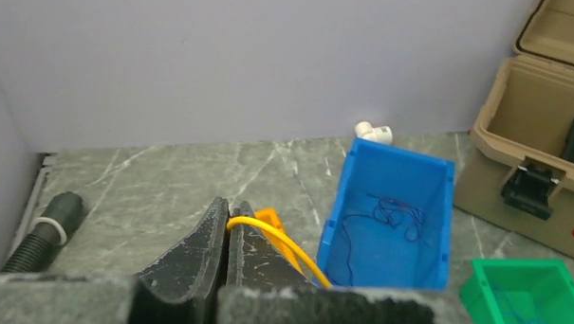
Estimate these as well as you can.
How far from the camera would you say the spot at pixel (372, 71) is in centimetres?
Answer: 72.4
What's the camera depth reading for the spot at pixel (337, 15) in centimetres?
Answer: 64.1
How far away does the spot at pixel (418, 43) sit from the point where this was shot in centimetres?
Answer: 69.6
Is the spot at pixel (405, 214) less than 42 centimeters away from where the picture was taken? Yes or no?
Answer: No
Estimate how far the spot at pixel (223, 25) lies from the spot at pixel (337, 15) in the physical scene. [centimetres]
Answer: 17.7
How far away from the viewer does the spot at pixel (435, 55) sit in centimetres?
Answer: 71.7
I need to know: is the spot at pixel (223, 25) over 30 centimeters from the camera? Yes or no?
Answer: Yes
